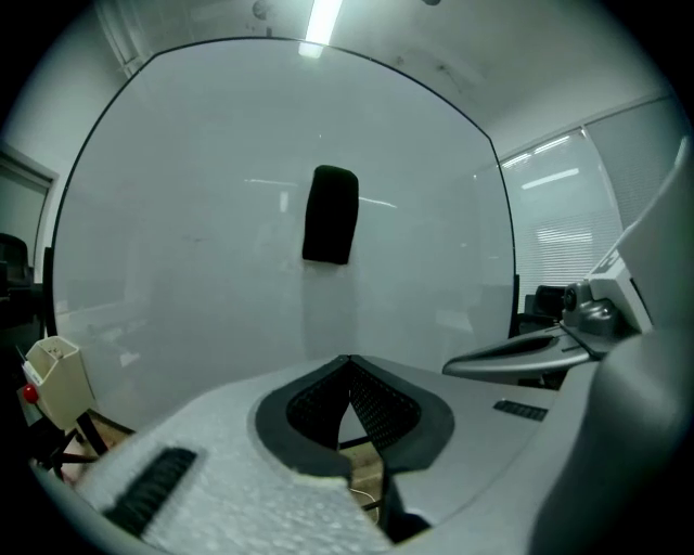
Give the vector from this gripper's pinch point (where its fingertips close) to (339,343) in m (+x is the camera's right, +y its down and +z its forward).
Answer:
(-0.017, 0.029, 0.084)

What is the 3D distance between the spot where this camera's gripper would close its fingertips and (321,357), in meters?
0.095

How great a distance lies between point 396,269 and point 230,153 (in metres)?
0.267

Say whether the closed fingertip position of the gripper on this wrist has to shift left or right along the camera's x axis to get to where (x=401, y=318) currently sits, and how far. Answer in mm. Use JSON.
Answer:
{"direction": "right", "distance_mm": 72}

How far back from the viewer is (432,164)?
264mm

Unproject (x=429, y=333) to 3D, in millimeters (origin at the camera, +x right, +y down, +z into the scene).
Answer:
(139, 96, 250)

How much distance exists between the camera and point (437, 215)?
260 millimetres

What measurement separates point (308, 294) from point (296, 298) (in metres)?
0.014

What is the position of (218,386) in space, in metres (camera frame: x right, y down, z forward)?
(-0.153, 0.131, 0.142)

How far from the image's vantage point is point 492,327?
0.349 meters

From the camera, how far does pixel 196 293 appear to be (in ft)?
0.456

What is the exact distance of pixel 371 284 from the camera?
0.210 m

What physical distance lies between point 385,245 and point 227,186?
0.690 ft

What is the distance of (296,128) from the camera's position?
175 millimetres

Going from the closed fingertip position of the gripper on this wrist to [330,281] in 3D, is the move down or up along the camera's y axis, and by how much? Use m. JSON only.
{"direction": "up", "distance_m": 0.048}

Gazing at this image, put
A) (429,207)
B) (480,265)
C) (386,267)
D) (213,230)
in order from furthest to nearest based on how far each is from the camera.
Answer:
1. (480,265)
2. (429,207)
3. (386,267)
4. (213,230)

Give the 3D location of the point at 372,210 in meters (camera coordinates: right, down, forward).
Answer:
(0.034, -0.089, 0.211)

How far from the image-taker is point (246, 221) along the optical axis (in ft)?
0.520

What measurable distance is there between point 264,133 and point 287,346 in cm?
27.1

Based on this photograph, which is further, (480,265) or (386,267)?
(480,265)

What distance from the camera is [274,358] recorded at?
16.7cm

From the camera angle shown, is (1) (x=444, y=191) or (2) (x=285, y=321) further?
(1) (x=444, y=191)

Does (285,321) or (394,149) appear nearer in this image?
(285,321)

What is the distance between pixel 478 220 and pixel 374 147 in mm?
298

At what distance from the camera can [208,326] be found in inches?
5.61

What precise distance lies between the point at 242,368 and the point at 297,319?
88 millimetres

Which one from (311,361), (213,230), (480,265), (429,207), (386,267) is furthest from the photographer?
(480,265)
